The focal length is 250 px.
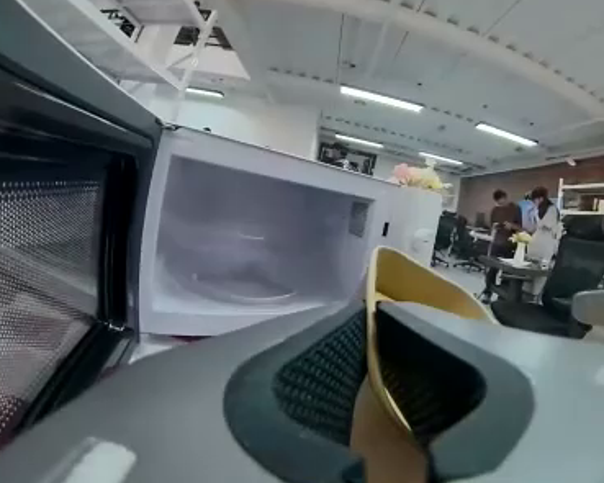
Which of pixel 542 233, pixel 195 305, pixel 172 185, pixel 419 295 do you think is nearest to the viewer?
pixel 419 295

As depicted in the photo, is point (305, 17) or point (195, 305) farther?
point (305, 17)

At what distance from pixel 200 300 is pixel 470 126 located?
15.347 ft

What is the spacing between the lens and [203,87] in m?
4.154

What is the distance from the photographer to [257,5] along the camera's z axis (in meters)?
2.037

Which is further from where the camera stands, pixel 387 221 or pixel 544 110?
pixel 544 110

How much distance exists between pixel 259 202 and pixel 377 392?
0.503 m

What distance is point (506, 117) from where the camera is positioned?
2676 mm

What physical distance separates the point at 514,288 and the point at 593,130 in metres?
3.246

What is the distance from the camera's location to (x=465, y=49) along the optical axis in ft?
5.130

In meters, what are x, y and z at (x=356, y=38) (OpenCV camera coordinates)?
(0.497, -2.327, 2.203)

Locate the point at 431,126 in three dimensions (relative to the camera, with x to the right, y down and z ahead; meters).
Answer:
(2.273, -2.037, 3.680)

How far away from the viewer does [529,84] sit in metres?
1.734

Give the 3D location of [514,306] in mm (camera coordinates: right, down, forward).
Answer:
(1447, 561, 1360)

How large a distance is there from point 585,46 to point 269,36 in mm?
3738

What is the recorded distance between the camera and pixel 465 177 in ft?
13.922

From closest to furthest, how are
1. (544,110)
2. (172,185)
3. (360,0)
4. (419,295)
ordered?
(419,295)
(172,185)
(360,0)
(544,110)

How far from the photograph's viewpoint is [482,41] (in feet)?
4.774

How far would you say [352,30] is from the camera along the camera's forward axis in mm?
2072

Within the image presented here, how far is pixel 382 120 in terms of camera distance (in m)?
3.953

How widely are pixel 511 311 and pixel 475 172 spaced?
3932 millimetres

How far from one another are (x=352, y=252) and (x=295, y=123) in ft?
14.007
